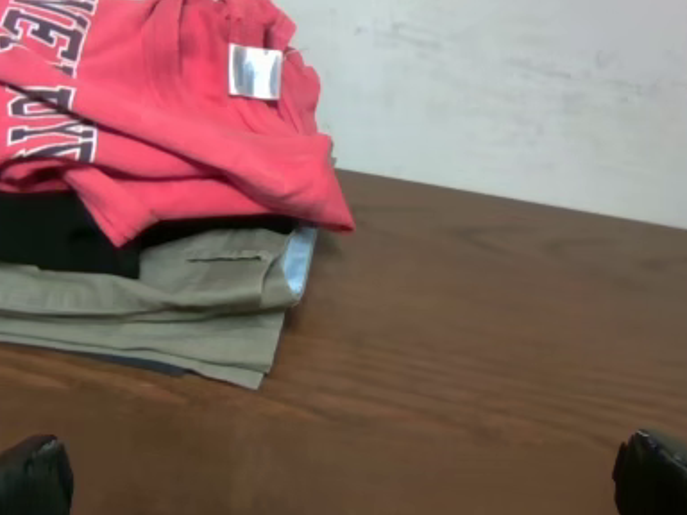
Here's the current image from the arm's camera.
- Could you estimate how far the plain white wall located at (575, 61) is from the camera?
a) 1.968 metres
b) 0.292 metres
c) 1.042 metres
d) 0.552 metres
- d)
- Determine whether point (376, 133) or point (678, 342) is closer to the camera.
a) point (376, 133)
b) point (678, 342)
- b)
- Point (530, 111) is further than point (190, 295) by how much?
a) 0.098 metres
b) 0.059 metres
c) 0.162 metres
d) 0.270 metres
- d)
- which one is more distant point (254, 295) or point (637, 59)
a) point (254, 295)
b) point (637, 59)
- b)
